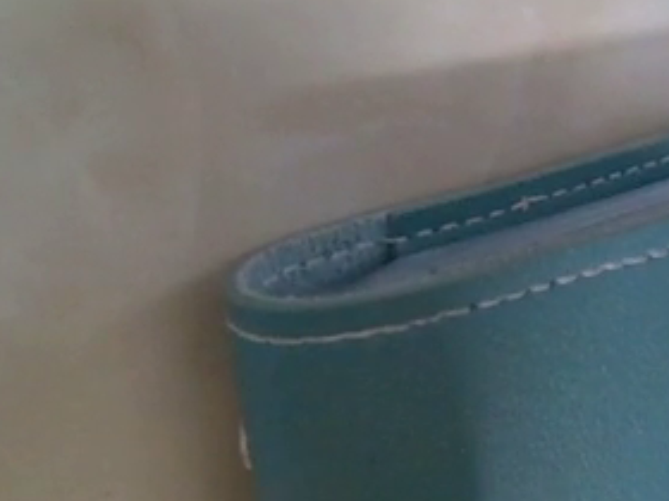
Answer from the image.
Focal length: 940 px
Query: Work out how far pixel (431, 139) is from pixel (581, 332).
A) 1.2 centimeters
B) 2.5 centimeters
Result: B
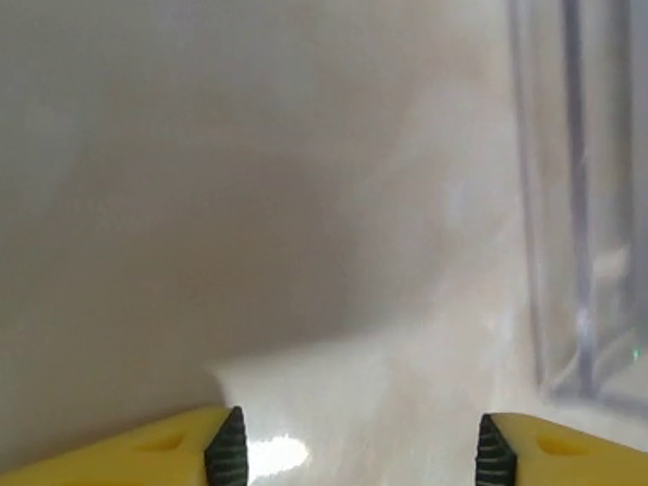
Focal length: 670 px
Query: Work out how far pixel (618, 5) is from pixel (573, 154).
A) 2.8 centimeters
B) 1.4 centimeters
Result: A
